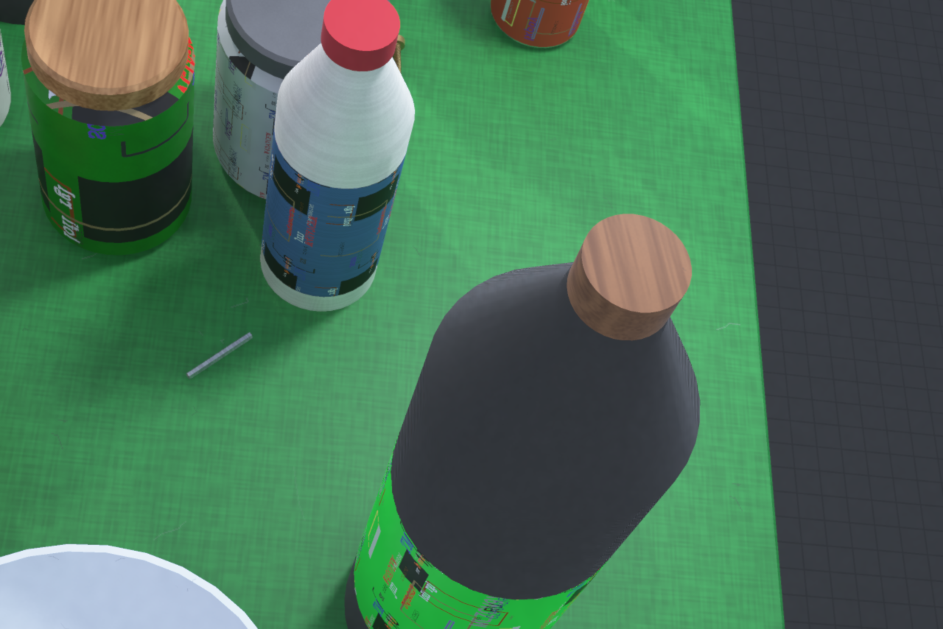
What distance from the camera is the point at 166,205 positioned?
66.7 centimetres

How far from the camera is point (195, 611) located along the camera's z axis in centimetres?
57.7

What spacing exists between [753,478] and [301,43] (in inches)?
11.98

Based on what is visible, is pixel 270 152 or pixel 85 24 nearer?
pixel 85 24

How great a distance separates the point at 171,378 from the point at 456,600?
9.02 inches

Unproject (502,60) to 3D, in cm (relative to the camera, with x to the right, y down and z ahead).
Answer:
(1.7, -14.3, 79.4)

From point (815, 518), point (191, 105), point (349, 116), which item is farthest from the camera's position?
point (815, 518)

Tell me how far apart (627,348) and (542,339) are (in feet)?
0.082

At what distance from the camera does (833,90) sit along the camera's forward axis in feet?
6.763

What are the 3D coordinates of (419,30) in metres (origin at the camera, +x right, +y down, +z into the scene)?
(-0.029, -0.160, 0.793)

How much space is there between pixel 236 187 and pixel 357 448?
0.156 m

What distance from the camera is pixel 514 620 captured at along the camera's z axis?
506 mm

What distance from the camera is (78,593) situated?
1.900 ft

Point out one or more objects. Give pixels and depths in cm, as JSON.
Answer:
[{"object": "bottle", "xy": [533, 439], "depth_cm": 40.2}]

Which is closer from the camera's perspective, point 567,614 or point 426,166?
point 567,614

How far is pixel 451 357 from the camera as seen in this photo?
42.2 cm

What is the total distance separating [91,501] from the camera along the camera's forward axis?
2.068 ft

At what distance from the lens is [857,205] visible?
1.969 meters
